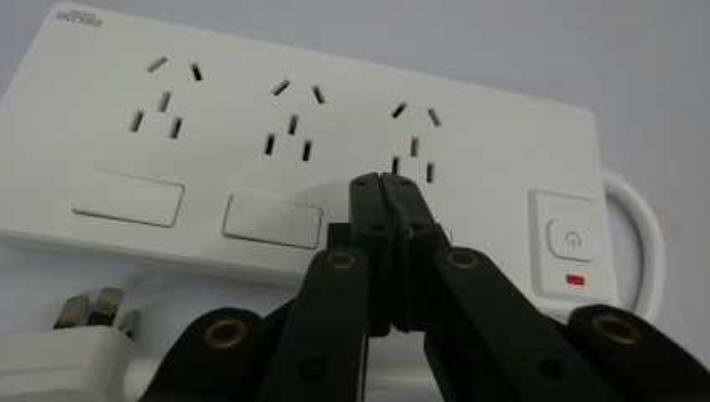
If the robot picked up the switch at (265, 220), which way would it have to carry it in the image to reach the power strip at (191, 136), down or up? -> Up.
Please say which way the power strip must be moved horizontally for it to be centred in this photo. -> Right.
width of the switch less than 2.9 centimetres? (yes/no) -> Yes.
